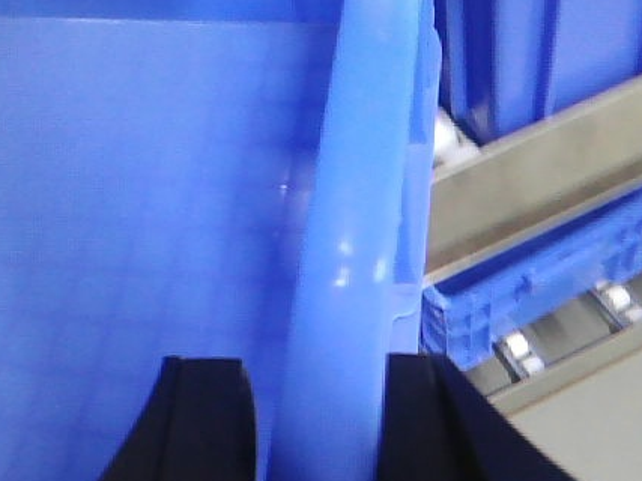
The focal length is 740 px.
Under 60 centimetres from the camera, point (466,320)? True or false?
false
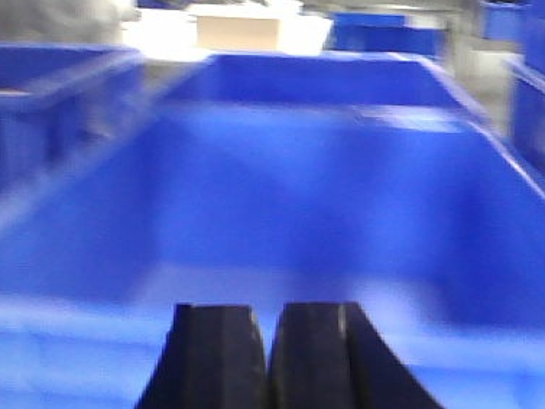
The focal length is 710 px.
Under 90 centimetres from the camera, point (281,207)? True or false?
true
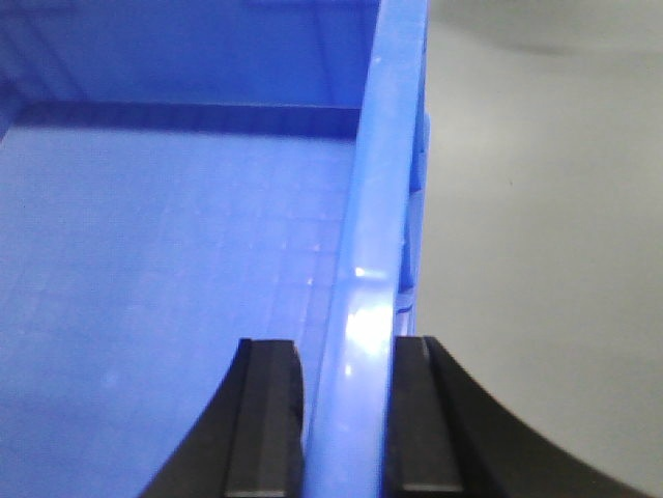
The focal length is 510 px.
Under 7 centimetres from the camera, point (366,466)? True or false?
false
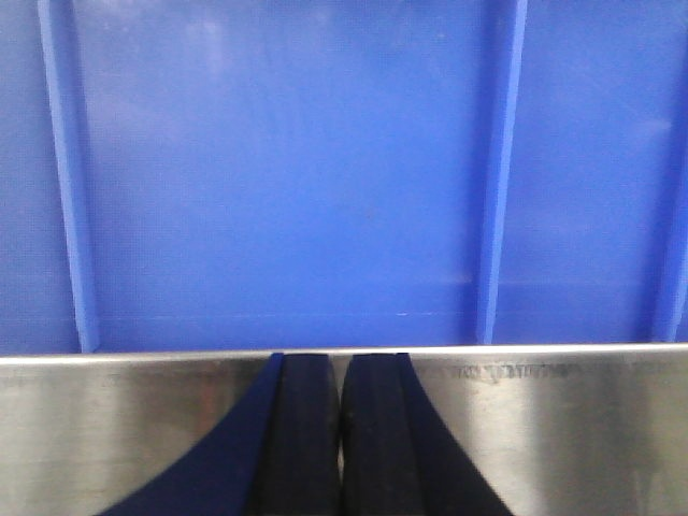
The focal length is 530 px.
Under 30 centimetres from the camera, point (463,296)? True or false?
true
